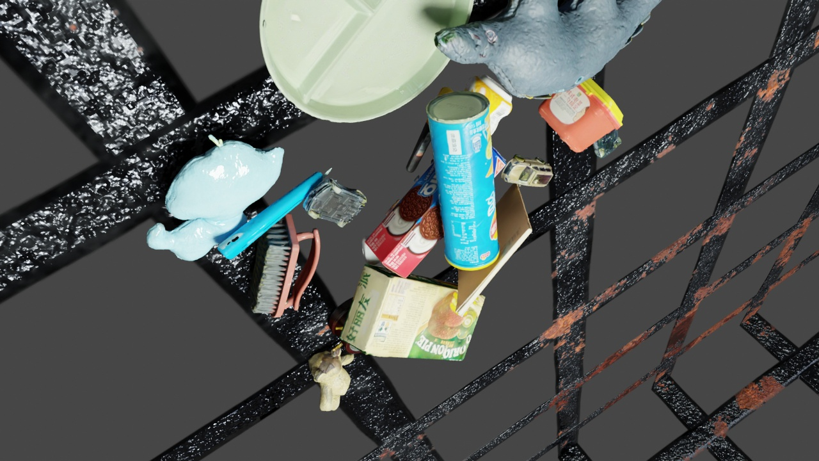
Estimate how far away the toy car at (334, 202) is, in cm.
70.3
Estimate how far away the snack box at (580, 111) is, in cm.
80.0
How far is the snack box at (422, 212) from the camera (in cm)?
77.4
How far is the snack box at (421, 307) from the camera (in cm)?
88.0
